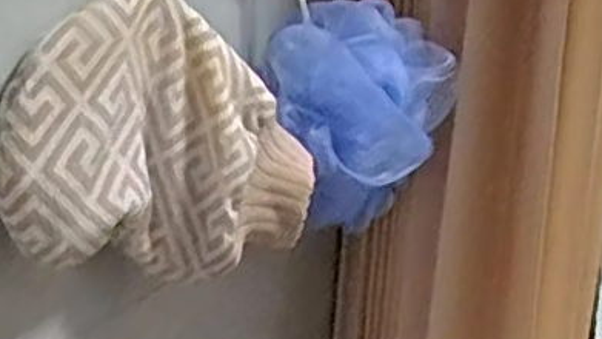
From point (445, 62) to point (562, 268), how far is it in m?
0.20

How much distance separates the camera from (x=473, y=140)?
619mm

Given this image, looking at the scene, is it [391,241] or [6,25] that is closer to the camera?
[6,25]

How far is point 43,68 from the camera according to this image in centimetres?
38.2

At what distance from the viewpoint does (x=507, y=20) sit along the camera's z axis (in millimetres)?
569

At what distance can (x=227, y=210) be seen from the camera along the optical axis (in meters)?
0.44

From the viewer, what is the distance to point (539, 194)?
595mm

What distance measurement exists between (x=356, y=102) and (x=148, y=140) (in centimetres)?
11.8

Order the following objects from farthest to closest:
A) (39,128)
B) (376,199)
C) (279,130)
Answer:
(376,199) → (279,130) → (39,128)

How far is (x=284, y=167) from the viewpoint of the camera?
1.526ft

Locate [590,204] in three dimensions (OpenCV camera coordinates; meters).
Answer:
(0.192, 0.023, 0.599)

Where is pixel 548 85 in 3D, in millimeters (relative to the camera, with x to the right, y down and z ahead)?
(152, -52, 561)

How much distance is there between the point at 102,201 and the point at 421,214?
253 mm

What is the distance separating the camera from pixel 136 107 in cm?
42.0

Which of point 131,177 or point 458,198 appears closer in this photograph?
point 131,177

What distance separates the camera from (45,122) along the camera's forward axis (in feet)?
1.24

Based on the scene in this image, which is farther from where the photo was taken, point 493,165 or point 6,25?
point 493,165

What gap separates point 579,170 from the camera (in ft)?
1.89

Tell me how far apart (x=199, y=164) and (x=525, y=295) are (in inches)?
11.93

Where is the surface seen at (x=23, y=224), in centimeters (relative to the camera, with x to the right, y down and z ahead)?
(-11.3, 2.3, 38.5)

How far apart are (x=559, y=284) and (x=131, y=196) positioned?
353 mm

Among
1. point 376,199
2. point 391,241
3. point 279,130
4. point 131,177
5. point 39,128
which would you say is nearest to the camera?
point 39,128

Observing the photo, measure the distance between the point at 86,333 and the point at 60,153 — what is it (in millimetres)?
126
